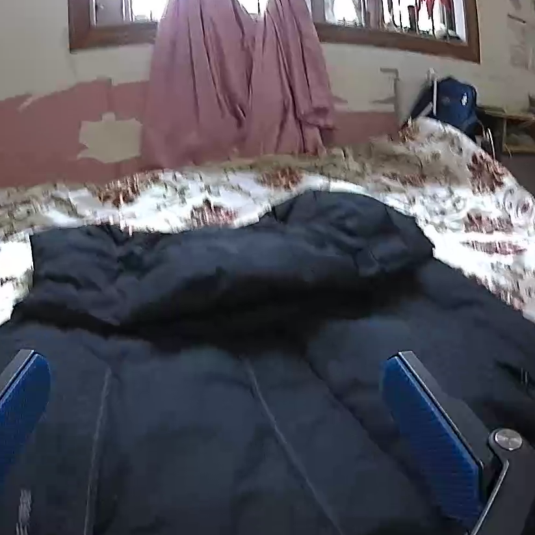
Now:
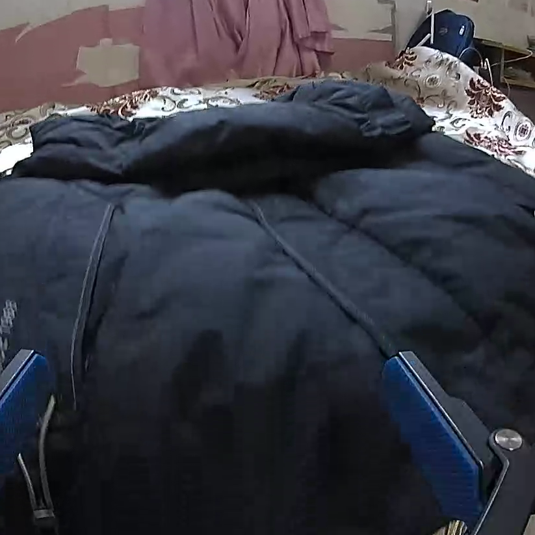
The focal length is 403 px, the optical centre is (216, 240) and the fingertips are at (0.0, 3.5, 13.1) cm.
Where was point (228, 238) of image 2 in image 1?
[220, 419]
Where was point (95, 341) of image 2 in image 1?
out of view
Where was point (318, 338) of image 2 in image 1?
out of view
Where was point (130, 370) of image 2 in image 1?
out of view
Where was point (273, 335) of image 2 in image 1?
out of view
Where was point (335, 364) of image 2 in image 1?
out of view
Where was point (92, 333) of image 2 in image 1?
[99, 533]
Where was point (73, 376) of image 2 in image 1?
out of view
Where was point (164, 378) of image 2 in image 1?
out of view
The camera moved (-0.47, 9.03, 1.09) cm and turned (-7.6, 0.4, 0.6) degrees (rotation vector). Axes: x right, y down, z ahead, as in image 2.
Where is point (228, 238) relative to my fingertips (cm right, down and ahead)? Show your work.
Match in image 1: (220, 419)
Lens distortion: too large to triangulate
Estimated depth: about 22.1 cm
Right of the camera = (x - centre x) * depth / focal length = (228 - 216) * 22.1 / 403 = 0.7 cm
Down from the camera = (y - centre y) * depth / focal length = (238 - 240) * 22.1 / 403 = -0.1 cm
Offset = (right, down, depth) - fingertips = (0.7, -0.1, 22.1) - (0.0, 3.5, 13.1) = (0.7, -3.6, 9.0) cm
Between the fingers? no
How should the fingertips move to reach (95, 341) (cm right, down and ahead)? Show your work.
Match in image 1: out of view, so can't triangulate
Estimated depth: about 16.5 cm
Right of the camera: about -5.2 cm
Down from the camera: about 4.4 cm
Offset = (right, down, depth) - fingertips = (-5.2, 4.4, 16.5) - (0.0, 3.5, 13.1) = (-5.2, 0.9, 3.4) cm
Between the fingers? no
